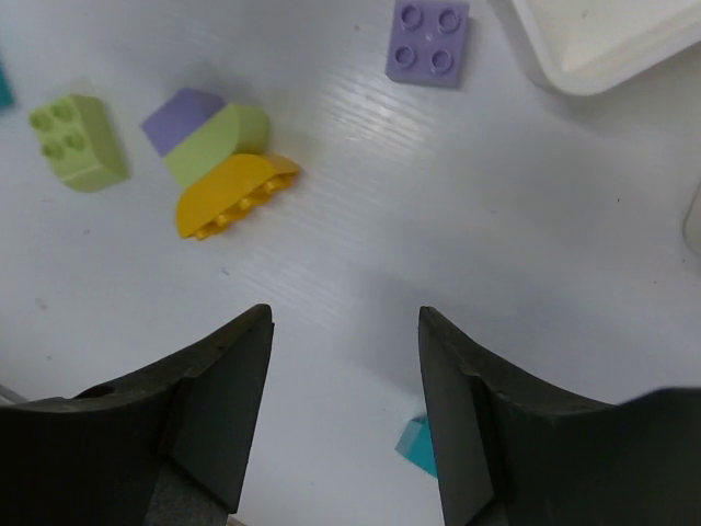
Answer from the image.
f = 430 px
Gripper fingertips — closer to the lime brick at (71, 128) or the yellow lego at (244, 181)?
The yellow lego.
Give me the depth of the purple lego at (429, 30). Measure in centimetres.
18.3 centimeters.
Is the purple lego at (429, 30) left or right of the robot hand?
Right.
